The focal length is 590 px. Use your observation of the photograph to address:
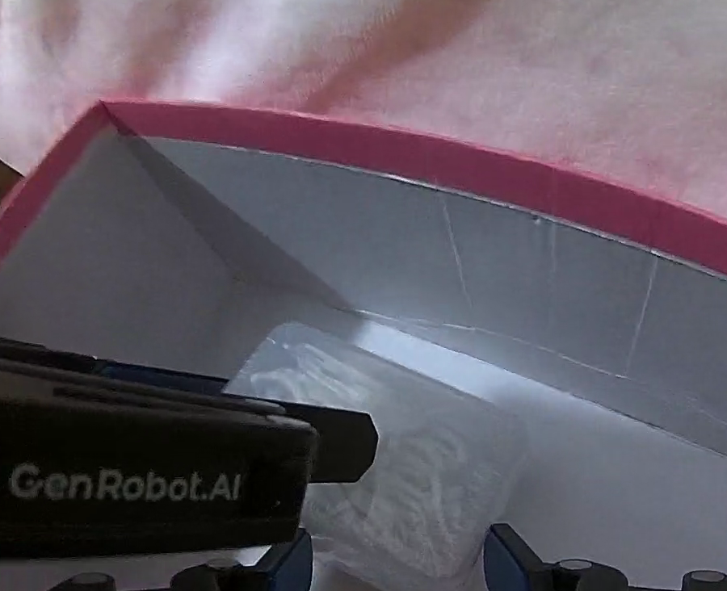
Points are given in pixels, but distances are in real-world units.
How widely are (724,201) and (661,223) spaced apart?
0.04 metres

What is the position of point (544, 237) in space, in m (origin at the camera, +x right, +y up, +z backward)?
(0.040, 0.014, -0.129)

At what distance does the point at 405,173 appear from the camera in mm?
137

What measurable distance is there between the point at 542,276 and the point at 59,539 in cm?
11.8

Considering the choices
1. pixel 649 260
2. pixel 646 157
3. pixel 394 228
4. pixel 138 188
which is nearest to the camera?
pixel 649 260

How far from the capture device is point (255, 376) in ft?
0.53

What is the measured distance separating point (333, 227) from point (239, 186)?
1.28 inches

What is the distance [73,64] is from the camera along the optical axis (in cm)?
19.6

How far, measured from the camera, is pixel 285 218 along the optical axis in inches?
7.26

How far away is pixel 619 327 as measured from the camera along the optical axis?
140mm

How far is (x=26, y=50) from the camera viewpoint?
0.20m

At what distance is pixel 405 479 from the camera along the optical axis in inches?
5.40

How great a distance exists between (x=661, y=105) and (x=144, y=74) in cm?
16.2

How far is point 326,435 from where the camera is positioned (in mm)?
122

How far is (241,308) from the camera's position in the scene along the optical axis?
24.5 cm

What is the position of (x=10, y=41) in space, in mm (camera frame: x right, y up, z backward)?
(-140, 108, -197)

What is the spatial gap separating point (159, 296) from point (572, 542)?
0.17m

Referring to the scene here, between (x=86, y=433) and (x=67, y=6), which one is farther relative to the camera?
(x=67, y=6)

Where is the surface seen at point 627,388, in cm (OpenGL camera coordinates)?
(7.8, -2.6, -16.4)

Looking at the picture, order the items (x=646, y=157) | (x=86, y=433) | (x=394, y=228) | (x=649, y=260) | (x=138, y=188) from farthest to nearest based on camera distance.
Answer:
(x=138, y=188), (x=394, y=228), (x=646, y=157), (x=649, y=260), (x=86, y=433)

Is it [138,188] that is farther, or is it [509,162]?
[138,188]

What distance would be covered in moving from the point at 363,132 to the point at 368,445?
0.231 ft

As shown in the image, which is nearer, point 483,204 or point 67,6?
point 483,204
